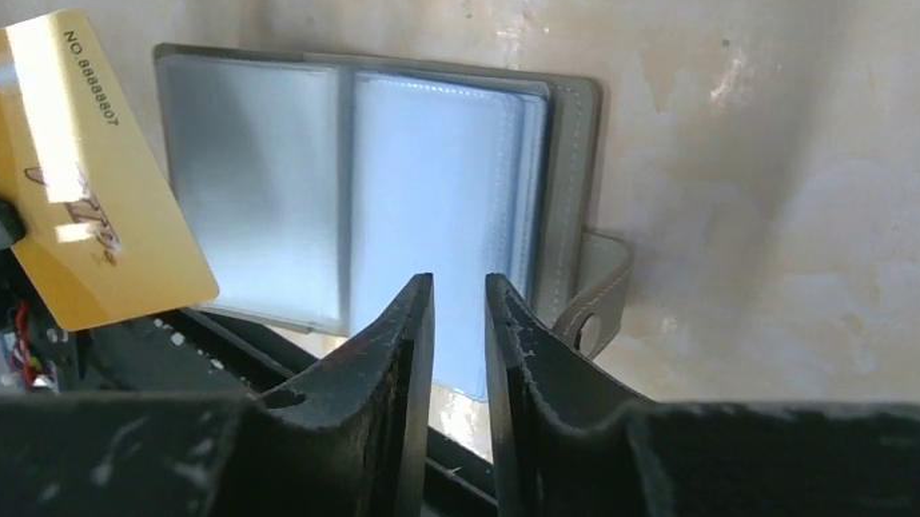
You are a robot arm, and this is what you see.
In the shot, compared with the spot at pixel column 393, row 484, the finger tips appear higher.
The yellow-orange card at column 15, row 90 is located 13 cm from the end effector's fingertips.
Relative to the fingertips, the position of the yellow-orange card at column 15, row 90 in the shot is higher.
